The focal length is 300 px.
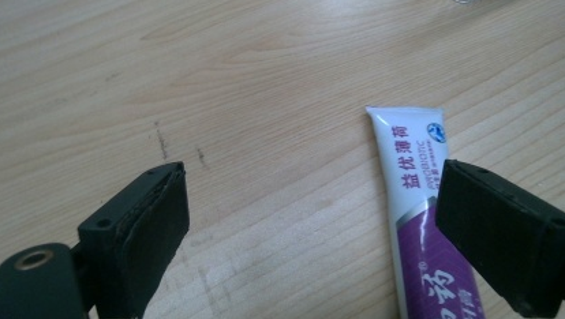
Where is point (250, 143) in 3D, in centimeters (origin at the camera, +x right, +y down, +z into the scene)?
(-2.0, -1.0, 18.4)

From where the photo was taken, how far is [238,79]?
0.673 feet

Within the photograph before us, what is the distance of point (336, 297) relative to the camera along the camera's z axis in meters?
0.145

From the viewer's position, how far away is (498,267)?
7.4 centimetres

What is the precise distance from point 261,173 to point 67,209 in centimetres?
11.8

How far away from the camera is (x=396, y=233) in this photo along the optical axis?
14.3cm

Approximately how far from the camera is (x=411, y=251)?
135 millimetres

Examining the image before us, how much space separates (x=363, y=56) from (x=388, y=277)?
14.3 centimetres

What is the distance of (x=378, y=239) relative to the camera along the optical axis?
0.155 meters

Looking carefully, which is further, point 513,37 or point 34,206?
point 513,37

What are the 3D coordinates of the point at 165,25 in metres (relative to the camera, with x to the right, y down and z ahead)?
(-0.093, -0.107, 0.234)

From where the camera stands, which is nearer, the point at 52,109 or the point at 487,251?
the point at 487,251

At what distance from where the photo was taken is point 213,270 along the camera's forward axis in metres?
0.155

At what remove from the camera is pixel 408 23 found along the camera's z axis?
0.214 metres

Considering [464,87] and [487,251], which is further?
[464,87]

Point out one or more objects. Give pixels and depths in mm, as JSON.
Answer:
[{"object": "white-and-purple tube", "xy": [419, 199], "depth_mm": 144}]

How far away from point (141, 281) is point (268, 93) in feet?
0.496
